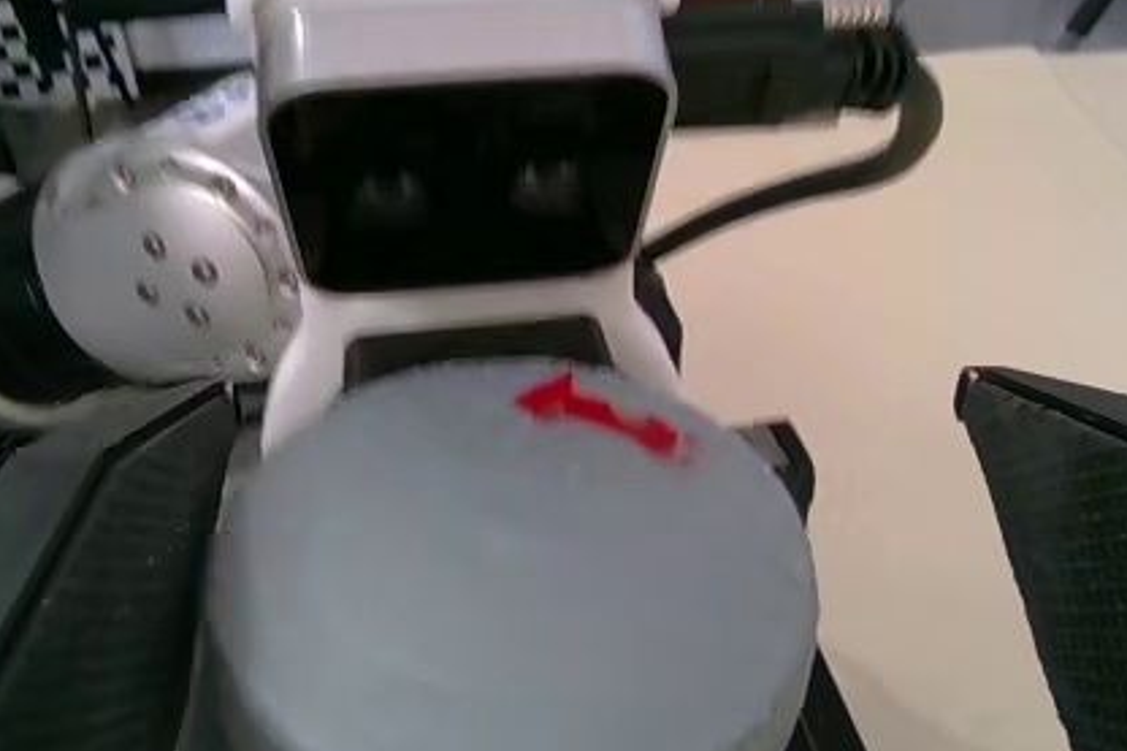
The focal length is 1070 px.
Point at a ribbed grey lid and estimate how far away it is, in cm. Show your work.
Location: (516, 635)
Endpoints: (212, 624), (814, 624)
Size in pixels = 814 - 212 = 602 px
Actual size ≈ 4.2 cm
Depth = focal length × actual size / size in pixels = 1070 × 4.2 / 602 = 7.5 cm
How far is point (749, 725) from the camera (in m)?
0.067
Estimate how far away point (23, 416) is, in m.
0.264
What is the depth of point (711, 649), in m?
0.071
